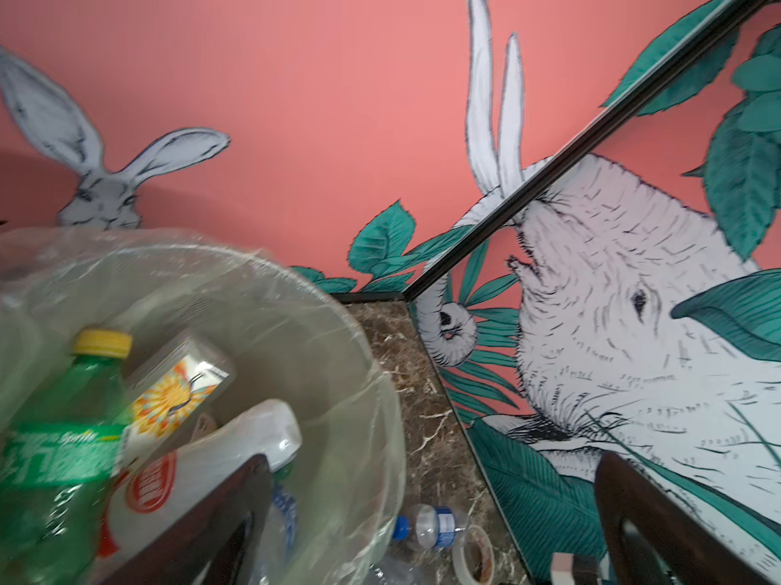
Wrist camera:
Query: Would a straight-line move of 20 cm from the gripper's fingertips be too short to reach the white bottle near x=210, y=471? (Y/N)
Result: Y
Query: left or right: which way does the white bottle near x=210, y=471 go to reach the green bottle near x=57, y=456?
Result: left
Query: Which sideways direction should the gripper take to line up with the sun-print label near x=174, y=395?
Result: left
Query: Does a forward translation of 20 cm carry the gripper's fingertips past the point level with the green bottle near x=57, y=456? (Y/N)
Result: Y
